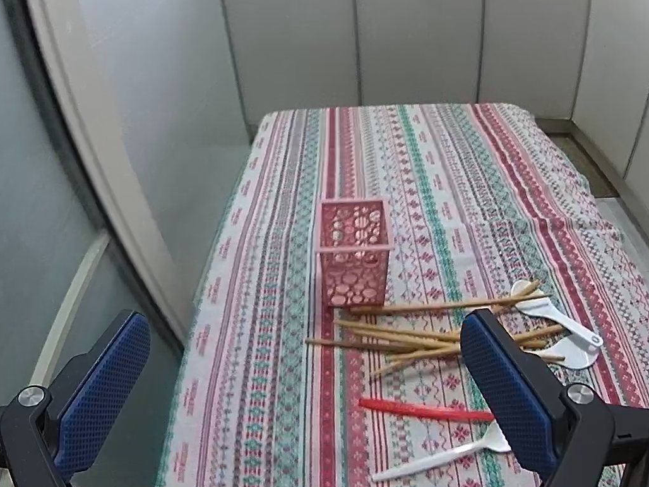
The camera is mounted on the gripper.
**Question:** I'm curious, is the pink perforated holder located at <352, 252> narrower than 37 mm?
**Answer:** no

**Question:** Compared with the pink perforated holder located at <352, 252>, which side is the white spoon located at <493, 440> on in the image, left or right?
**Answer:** right

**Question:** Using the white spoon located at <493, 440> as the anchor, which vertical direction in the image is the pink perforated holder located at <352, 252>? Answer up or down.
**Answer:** up

